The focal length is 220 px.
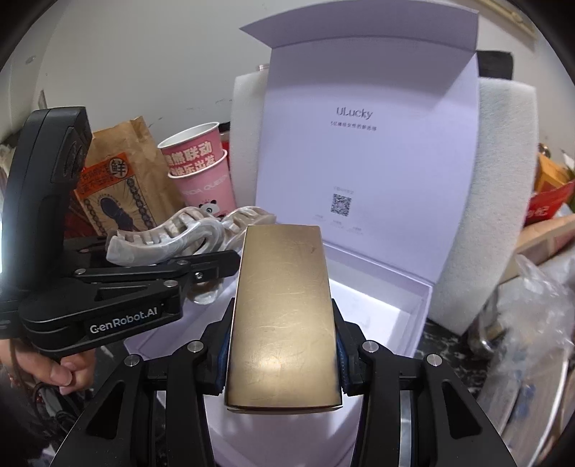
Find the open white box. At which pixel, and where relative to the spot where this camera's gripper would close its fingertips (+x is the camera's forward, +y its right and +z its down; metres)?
(413, 287), offset (0.058, 0.125, 0.005)

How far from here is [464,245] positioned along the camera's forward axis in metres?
0.145

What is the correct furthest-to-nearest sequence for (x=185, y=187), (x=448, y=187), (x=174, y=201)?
(x=174, y=201) → (x=185, y=187) → (x=448, y=187)

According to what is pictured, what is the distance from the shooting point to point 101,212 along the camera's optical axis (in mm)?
277

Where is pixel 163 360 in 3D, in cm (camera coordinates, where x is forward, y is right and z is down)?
(6.8, -4.6, 4.5)

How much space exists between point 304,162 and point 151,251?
169 millimetres

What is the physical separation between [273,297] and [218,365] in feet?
0.127

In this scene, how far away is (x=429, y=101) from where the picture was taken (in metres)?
0.123

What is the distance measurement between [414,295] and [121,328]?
9.23 inches

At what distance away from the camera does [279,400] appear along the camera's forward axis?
65 mm

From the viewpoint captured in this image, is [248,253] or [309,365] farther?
[248,253]

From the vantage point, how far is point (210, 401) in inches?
6.90

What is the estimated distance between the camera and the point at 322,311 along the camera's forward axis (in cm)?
9.3

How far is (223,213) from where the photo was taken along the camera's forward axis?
31.0 centimetres

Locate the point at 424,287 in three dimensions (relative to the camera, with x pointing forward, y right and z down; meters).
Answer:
(0.178, 0.134, 0.040)

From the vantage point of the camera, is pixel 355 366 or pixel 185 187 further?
pixel 185 187

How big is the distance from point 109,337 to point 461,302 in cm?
26.3

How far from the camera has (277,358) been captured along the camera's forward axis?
0.253 feet
